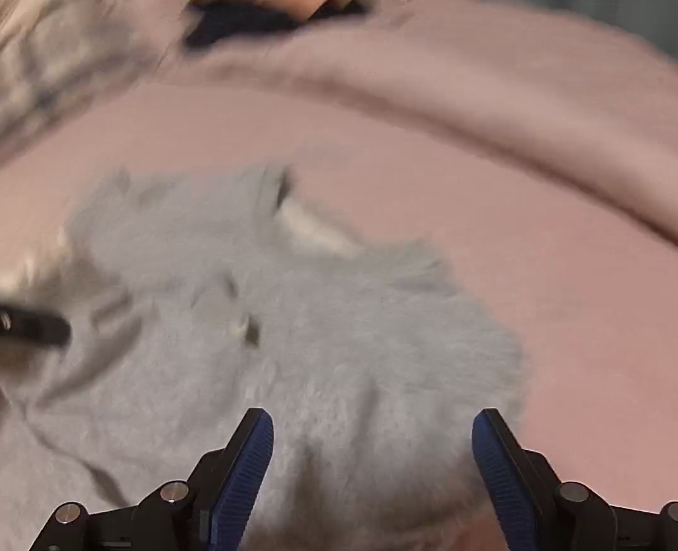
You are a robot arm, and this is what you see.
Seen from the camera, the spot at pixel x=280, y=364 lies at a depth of 212 mm.
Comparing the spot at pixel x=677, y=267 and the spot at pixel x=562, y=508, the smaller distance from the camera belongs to the spot at pixel x=562, y=508.
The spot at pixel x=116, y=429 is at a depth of 186 mm.
